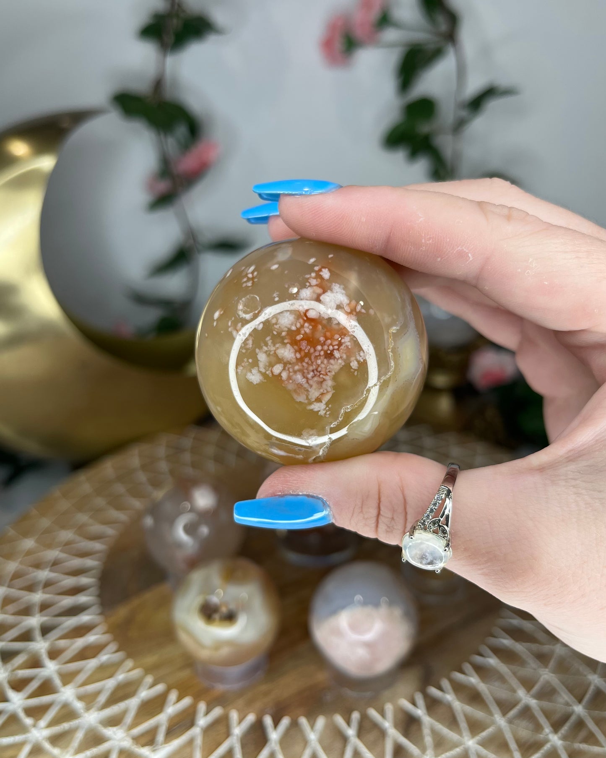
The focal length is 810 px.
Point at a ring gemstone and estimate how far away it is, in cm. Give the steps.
Location: (426, 550)
Endpoints: (402, 541), (448, 558)
Size in the image = √((448 − 402)² + (558 − 541)²) = 49 px
Actual size ≈ 1.1 cm
Depth = focal length × actual size / size in the image = 810 × 1.1 / 49 = 18.2 cm
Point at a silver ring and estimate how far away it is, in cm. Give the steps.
Location: (433, 529)
Endpoints: (420, 568), (454, 463)
Size in the image = √((454 − 420)² + (568 − 463)²) = 110 px
Actual size ≈ 2.6 cm
Depth = focal length × actual size / size in the image = 810 × 2.6 / 110 = 19.1 cm
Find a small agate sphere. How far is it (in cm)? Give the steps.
Location: (312, 351)
Endpoints: (196, 351), (426, 353)
Size in the image = √((426 − 196)² + (353 − 351)²) = 230 px
Actual size ≈ 5.6 cm
Depth = focal length × actual size / size in the image = 810 × 5.6 / 230 = 19.7 cm
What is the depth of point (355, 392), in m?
0.197
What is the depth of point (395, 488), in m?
0.201
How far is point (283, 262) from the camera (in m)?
0.202
